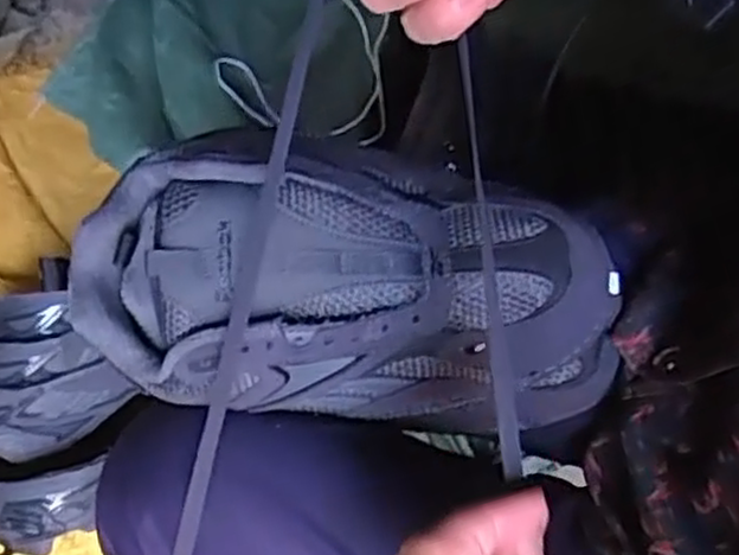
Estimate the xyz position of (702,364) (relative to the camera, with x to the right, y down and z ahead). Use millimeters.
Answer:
(135, 35, 347)

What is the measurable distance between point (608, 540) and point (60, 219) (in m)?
0.766

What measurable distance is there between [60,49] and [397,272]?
862 millimetres

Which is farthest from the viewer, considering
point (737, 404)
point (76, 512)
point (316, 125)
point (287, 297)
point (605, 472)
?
point (316, 125)

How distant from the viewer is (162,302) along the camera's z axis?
0.359 m

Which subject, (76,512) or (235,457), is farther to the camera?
(76,512)

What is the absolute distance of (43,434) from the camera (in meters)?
0.754

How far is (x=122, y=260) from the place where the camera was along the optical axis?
392 mm

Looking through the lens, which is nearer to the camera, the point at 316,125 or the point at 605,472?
the point at 605,472

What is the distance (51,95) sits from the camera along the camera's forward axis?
1.018 metres

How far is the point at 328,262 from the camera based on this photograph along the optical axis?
0.366m

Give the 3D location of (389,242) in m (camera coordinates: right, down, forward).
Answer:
(0.009, -0.015, 0.376)

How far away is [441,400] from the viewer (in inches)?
16.05

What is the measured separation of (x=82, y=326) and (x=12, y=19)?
2.658 feet

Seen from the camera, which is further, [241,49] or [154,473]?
[241,49]

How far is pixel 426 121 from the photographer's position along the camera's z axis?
2.905ft

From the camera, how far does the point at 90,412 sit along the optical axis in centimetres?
75.6

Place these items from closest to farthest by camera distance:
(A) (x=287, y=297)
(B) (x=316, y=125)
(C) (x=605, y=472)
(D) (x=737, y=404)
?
(D) (x=737, y=404) < (A) (x=287, y=297) < (C) (x=605, y=472) < (B) (x=316, y=125)

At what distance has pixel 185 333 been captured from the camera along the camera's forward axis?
36.2 centimetres

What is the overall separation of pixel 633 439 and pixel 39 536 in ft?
1.802

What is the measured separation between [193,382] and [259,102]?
703mm

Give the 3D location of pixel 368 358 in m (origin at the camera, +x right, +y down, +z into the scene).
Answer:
(0.000, 0.036, 0.379)

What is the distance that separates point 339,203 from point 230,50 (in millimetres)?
737
